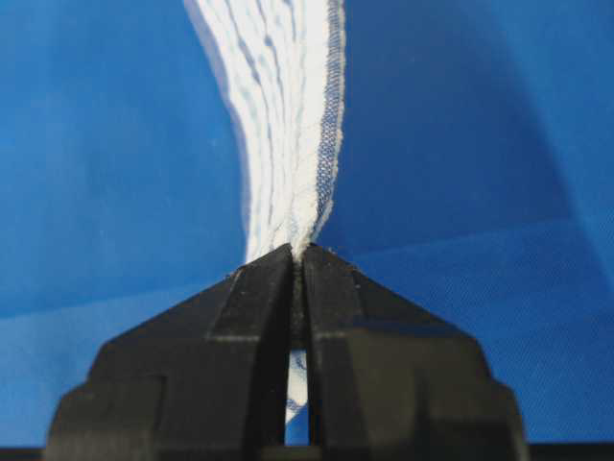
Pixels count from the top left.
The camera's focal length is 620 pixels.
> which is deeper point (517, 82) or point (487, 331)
point (517, 82)
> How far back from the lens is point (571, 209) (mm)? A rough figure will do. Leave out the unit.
305
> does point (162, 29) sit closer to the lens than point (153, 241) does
no
